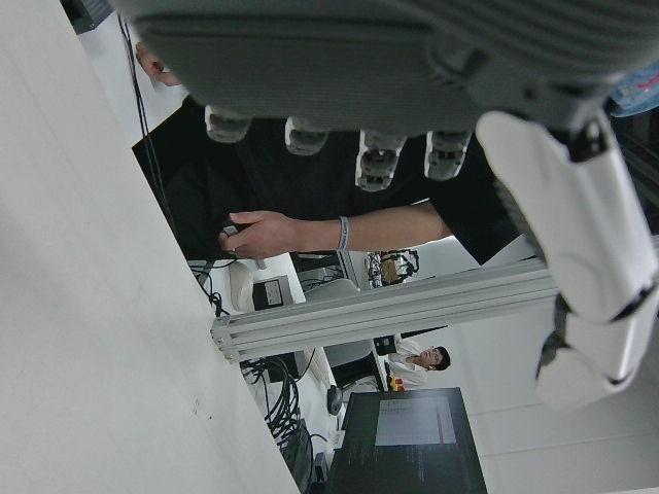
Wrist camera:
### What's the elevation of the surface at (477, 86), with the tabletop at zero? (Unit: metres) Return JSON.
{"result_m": 0.329}

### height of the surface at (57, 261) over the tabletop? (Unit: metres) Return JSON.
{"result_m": 0.000}

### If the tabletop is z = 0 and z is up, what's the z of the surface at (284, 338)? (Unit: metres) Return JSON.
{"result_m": 0.102}

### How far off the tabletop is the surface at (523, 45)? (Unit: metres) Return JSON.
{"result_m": 0.334}

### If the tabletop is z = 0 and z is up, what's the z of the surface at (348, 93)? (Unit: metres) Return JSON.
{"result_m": 0.305}

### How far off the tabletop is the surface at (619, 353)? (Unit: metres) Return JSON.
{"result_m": 0.385}

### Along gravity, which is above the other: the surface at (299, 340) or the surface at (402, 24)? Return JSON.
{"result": "surface at (402, 24)"}

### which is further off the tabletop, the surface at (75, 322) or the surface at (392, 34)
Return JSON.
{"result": "surface at (392, 34)"}

